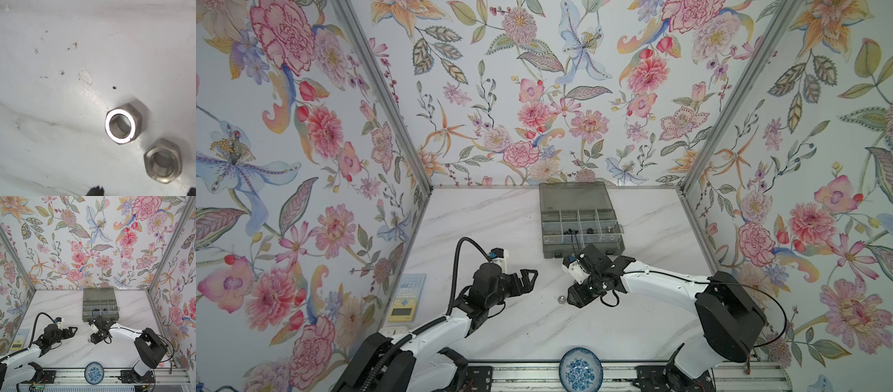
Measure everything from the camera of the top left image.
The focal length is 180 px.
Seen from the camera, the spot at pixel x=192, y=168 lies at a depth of 111 millimeters.
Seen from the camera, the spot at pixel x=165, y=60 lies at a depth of 112 millimeters.
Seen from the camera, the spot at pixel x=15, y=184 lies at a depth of 204 millimeters.
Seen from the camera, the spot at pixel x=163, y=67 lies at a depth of 113 millimeters.
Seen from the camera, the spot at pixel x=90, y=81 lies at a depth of 144 millimeters.
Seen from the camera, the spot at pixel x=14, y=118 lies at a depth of 192 millimeters.
